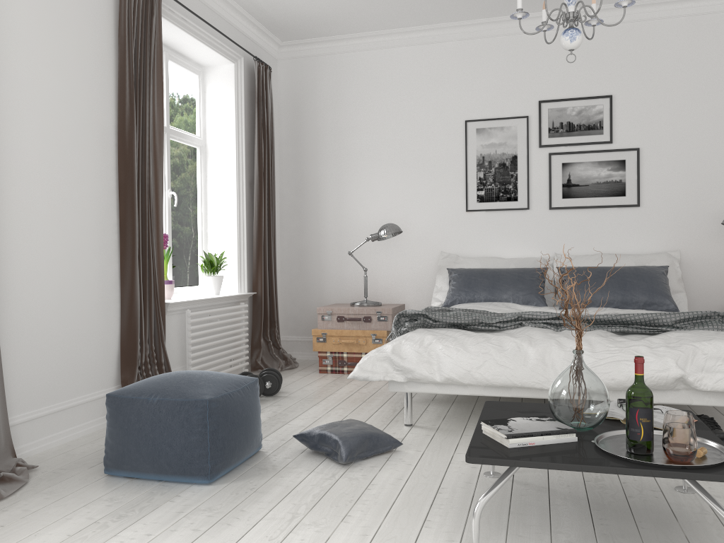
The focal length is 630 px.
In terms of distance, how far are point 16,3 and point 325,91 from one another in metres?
3.22

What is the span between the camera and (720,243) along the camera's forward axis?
506 cm

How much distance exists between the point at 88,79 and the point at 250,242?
86.6 inches

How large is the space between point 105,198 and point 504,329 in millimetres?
2446

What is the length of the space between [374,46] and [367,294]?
2313 millimetres

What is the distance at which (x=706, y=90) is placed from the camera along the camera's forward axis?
5064mm

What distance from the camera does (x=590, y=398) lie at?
2166 millimetres

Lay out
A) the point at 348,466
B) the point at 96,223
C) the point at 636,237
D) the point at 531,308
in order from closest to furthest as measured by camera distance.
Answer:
1. the point at 348,466
2. the point at 96,223
3. the point at 531,308
4. the point at 636,237

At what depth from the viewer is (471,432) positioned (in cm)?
339

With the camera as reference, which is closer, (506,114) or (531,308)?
(531,308)

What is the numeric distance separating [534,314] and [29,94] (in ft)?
9.81

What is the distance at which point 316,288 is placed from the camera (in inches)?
236

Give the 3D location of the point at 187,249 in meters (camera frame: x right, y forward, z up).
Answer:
(-1.43, 5.15, 0.18)

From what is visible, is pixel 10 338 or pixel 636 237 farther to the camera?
pixel 636 237

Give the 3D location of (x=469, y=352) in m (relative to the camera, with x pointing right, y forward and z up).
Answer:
(0.57, 3.32, -0.43)

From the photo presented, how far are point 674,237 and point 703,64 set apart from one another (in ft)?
4.63

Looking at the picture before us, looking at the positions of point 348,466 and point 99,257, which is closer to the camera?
point 348,466

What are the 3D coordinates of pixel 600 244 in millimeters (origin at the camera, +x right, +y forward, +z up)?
(2017, 5301, 224)

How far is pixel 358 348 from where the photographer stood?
5150mm

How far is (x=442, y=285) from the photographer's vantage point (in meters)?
5.28

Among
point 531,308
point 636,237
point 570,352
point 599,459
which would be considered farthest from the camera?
point 636,237

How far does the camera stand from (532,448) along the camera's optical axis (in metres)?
2.04

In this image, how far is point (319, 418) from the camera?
372cm
